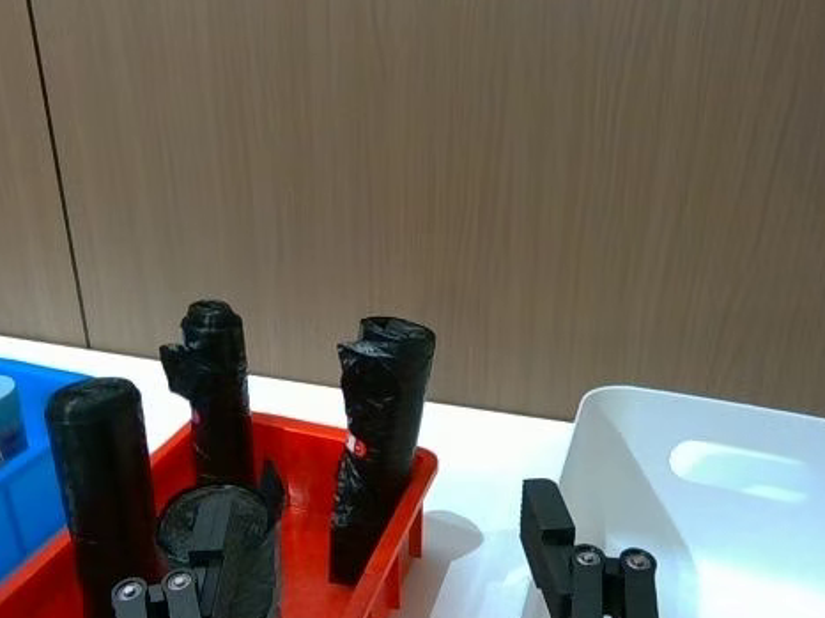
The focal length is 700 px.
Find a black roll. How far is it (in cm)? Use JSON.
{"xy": [388, 362], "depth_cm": 39.6}
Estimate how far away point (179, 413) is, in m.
0.645
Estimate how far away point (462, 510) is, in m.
0.511
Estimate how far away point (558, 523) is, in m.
0.146
